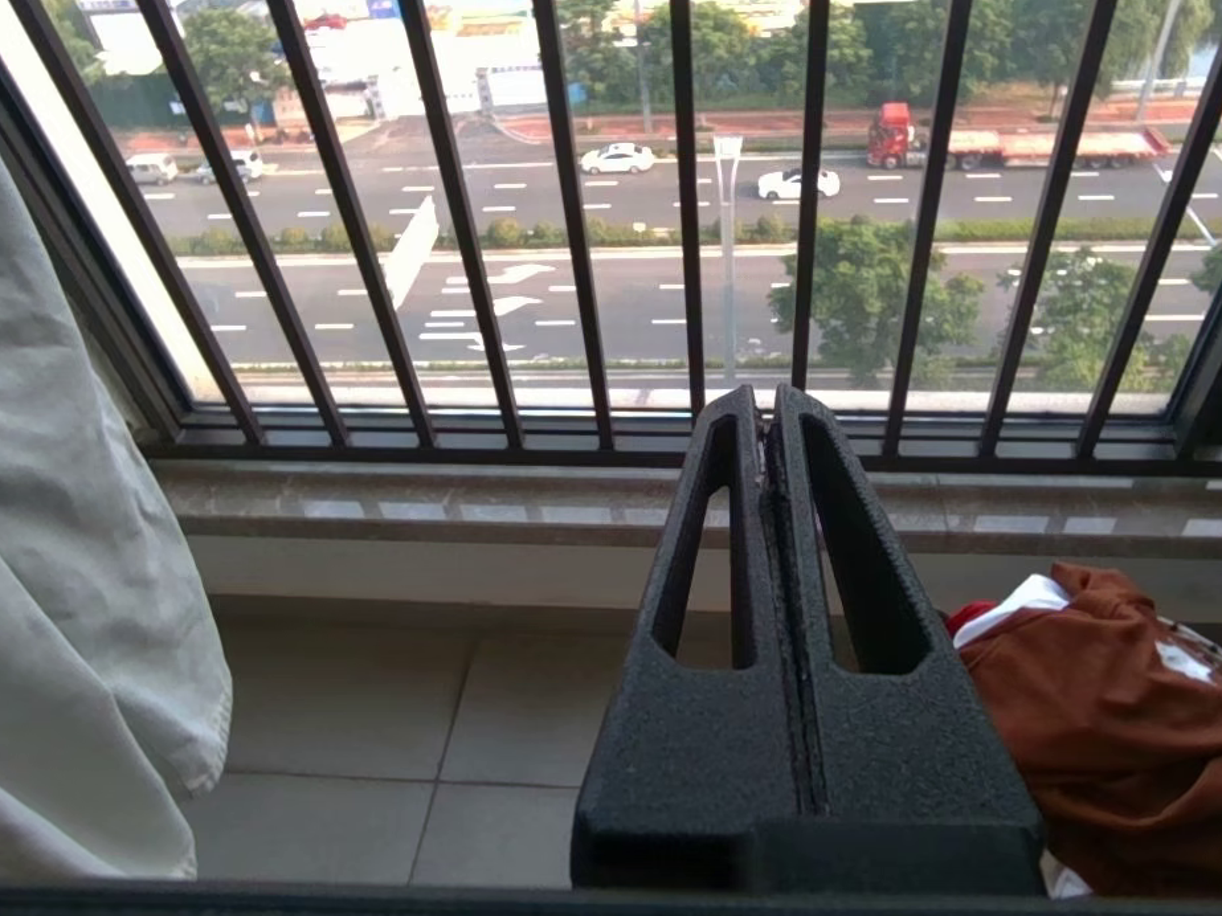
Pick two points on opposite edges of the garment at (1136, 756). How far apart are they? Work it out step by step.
Actual span ≈ 19.9 cm
Endpoints: (1053, 851), (1203, 680)
Span in the image = sqrt((1203 - 1053)^2 + (851 - 680)^2) = 227 px
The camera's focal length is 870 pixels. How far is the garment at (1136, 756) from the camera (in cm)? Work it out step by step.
Depth = focal length * actual span / span in the image = 870 * 19.9 / 227 = 76.3 cm
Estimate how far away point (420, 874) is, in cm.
109.5
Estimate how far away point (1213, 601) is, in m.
1.226
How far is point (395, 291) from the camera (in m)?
1.090
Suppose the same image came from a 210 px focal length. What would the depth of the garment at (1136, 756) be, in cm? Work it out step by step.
Depth = focal length * actual span / span in the image = 210 * 19.9 / 227 = 18.4 cm
